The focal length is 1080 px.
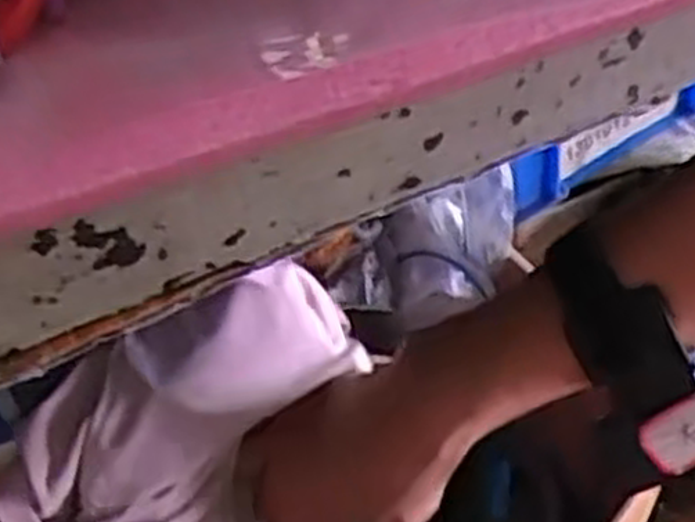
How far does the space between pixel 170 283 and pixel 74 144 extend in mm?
50

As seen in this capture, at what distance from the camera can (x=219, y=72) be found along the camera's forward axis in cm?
17.6

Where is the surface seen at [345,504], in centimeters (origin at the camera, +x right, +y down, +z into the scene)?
(-0.1, 10.1, 45.3)

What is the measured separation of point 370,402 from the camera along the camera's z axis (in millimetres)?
450

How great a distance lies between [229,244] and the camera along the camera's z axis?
8.04 inches

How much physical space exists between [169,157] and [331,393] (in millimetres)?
316

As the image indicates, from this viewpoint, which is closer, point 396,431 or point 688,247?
point 688,247

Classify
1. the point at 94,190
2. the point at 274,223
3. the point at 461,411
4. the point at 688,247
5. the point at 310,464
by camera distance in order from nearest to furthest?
the point at 94,190 < the point at 274,223 < the point at 688,247 < the point at 461,411 < the point at 310,464

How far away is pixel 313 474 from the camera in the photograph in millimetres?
465

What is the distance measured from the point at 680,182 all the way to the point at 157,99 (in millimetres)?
257

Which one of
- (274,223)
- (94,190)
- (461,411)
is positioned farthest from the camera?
(461,411)

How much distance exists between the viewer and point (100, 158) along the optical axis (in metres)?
0.157

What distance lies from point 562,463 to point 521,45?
419mm

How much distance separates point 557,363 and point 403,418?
6.8 cm

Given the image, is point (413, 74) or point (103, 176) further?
point (413, 74)

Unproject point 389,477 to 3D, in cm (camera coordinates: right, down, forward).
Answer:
(1.7, 8.7, 43.7)

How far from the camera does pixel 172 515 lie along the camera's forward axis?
1.540 feet

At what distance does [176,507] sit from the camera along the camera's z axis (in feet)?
1.537

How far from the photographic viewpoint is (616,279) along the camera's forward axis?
0.389m

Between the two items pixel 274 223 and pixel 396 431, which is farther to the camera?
pixel 396 431

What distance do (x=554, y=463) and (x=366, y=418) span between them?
160mm

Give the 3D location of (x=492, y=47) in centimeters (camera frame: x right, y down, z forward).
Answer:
(2.4, -3.6, 18.5)

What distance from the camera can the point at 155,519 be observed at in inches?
18.33
